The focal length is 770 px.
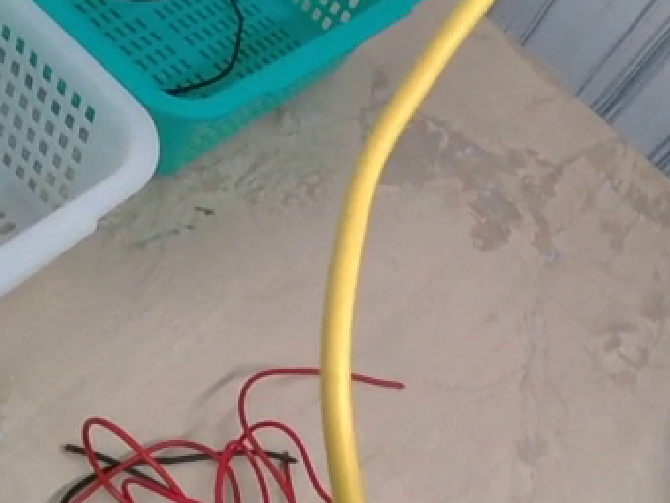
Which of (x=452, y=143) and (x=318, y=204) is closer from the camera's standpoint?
(x=318, y=204)

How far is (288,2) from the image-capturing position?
60.8 cm

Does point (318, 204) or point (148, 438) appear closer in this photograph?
point (148, 438)

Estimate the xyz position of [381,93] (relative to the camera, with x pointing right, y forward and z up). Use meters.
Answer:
(0.036, 0.607, 0.122)

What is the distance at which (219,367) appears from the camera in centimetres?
43.6

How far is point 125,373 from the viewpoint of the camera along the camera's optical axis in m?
0.416

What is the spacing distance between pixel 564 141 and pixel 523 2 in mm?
181

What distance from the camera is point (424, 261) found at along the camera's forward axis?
52.9 cm

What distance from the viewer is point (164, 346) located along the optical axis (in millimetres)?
433

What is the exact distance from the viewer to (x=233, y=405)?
0.426 meters

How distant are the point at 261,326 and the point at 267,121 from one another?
16.4 centimetres

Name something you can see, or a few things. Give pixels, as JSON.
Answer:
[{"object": "yellow cable", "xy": [337, 330]}]

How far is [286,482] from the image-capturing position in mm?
411

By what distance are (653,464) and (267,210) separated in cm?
30.8

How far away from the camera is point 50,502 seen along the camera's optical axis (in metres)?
0.368

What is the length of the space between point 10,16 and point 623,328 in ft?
1.457

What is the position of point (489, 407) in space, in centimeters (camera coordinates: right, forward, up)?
(9.9, 48.2, -9.9)

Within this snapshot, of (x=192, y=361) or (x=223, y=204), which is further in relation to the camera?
(x=223, y=204)
